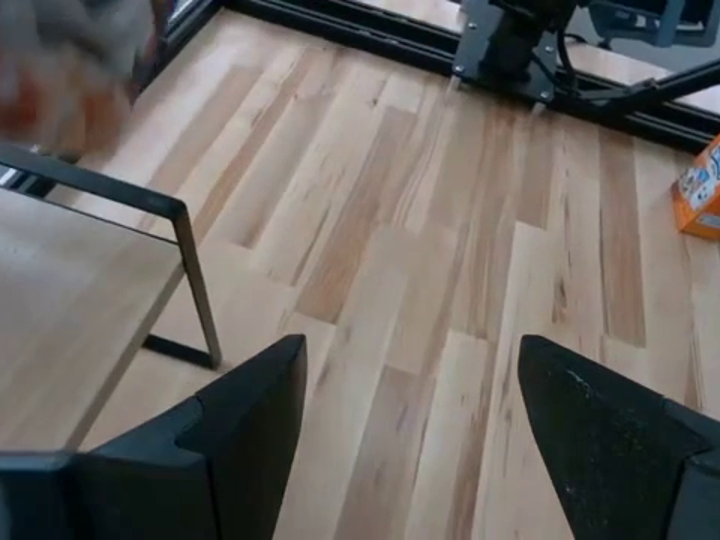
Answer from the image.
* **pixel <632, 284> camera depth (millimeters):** 461
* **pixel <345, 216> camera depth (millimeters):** 458
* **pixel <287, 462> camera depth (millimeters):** 90
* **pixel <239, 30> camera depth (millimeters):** 600
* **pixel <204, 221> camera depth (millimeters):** 434
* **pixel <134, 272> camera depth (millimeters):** 230
